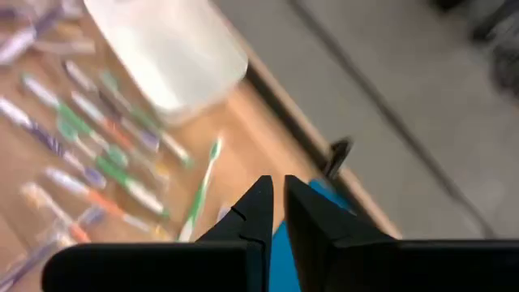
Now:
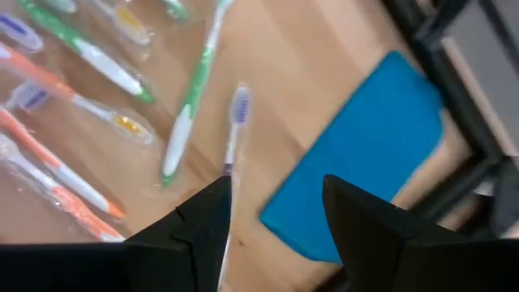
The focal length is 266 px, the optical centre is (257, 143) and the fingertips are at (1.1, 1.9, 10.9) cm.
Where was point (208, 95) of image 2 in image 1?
[204, 210]
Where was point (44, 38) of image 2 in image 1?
[107, 181]
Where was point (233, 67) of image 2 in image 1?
[219, 193]
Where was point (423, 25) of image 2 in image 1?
[326, 166]
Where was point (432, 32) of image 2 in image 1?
[332, 169]
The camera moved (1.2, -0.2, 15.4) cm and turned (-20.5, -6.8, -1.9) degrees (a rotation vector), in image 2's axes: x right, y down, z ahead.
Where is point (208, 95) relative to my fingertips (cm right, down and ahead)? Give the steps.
Same point in image 1: (204, 210)
Lens distortion: small
With the camera's turn undone = (204, 210) rotated by (20.5, 6.8, 1.9) degrees = (237, 112)
Parallax in x = 237 - 208 = 29 px
Pixels from centre = 237 - 257 = -20 px
Depth = (focal length * move right - pixels from centre * move ahead) / parallax = (266 * 1.2 - (-20) * 15.4) / 29 = (319.2 - (-308)) / 29 = 627.2 / 29 = 21.6 cm
Right of the camera = (x - centre x) * depth / focal length = (208 - 257) * 21.6 / 266 = -4.0 cm
Down from the camera = (y - centre y) * depth / focal length = (95 - 143) * 21.6 / 266 = -3.9 cm
From the fingertips = (right, down, depth) - fingertips = (-4.0, -3.9, 21.6) - (1.1, 1.9, 10.9) = (-5.1, -5.8, 10.7) cm
Would the fingertips close on that exact spot? no
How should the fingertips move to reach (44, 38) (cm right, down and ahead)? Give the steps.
Same point in image 1: (107, 181)
Lens distortion: small
With the camera's turn undone = (107, 181) rotated by (20.5, 6.8, 1.9) degrees = (145, 81)
Parallax in x = 145 - 44 = 101 px
Pixels from centre = 145 - 257 = -112 px
Depth = (focal length * move right - pixels from centre * move ahead) / parallax = (266 * 1.2 - (-112) * 15.4) / 101 = (319.2 - (-1724.8)) / 101 = 2044 / 101 = 20.2 cm
Right of the camera ≈ -16.5 cm
Down from the camera ≈ -8.1 cm
From the fingertips = (right, down, depth) - fingertips = (-16.5, -8.1, 20.2) - (1.1, 1.9, 10.9) = (-17.6, -10.0, 9.3) cm
Would the fingertips close on that exact spot? no
